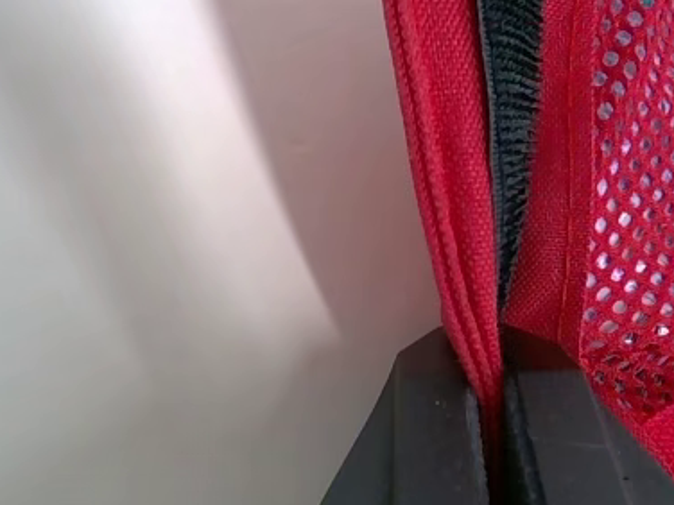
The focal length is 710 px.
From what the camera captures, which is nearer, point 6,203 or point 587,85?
point 6,203

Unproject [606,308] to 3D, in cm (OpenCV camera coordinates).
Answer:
(4.0, 0.8, 10.3)

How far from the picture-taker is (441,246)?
72 mm

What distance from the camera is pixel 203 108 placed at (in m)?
0.093

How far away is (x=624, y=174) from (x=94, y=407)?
83 millimetres

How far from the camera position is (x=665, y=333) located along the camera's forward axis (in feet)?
0.351

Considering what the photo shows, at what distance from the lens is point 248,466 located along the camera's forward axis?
3.34 inches

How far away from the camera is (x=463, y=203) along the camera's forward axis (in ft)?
0.240

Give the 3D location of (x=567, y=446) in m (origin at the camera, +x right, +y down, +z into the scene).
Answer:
(0.021, 0.018, 0.063)

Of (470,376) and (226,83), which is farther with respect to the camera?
(226,83)

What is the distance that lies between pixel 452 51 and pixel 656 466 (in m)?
0.046

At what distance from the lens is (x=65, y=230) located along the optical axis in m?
0.082

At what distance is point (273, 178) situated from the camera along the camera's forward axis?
0.315ft

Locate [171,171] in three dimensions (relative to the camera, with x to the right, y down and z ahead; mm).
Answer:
(-20, -10, 89)

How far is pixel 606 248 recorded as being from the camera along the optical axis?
10.3 cm

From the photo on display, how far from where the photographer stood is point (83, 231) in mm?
83

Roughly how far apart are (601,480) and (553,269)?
0.126 feet

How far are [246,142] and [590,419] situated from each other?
0.056 meters

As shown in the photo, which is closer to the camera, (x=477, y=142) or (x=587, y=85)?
(x=477, y=142)
